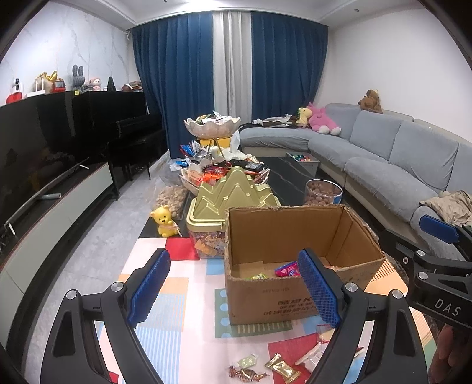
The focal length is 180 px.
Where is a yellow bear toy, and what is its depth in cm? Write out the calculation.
Position in the image: (168, 228)
Endpoints: (157, 207), (171, 236)
Apparent size = √((171 - 157)² + (236 - 207)²) = 32 px
Real size ≈ 8.5 cm
Distance from the camera = focal length · real size / apparent size = 180 · 8.5 / 32 = 47.8 cm
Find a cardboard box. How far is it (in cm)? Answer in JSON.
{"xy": [264, 239], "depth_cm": 33.9}
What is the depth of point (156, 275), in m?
0.09
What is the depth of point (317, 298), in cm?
7.9
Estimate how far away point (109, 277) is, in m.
0.76
